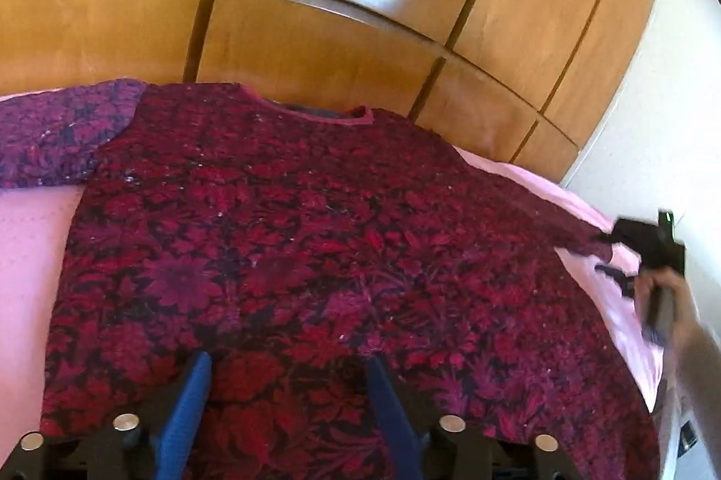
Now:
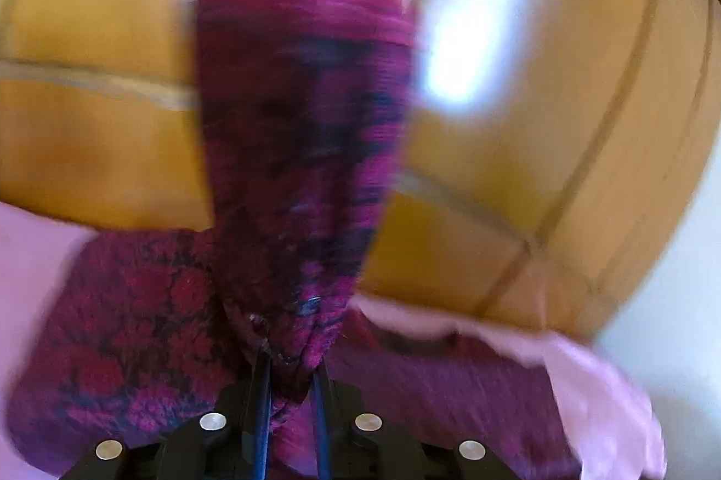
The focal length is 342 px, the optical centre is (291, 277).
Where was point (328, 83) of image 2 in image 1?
moved
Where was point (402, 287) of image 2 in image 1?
[317, 98]
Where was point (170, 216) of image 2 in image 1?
[83, 66]
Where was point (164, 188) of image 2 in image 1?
[75, 44]
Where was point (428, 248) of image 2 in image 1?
[332, 54]
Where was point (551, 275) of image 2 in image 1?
[486, 93]
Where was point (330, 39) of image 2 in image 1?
moved
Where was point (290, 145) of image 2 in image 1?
moved
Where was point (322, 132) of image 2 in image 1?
moved
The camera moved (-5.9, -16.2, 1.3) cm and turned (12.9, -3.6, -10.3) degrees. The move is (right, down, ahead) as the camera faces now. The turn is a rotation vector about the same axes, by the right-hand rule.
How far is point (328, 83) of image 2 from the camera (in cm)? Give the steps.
In image 1: it moved, so can't triangulate
Estimated depth ~ 6.3 cm
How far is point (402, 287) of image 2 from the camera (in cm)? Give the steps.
In image 1: (317, 98)
Lens distortion: too large to triangulate
Estimated depth ~ 49.4 cm
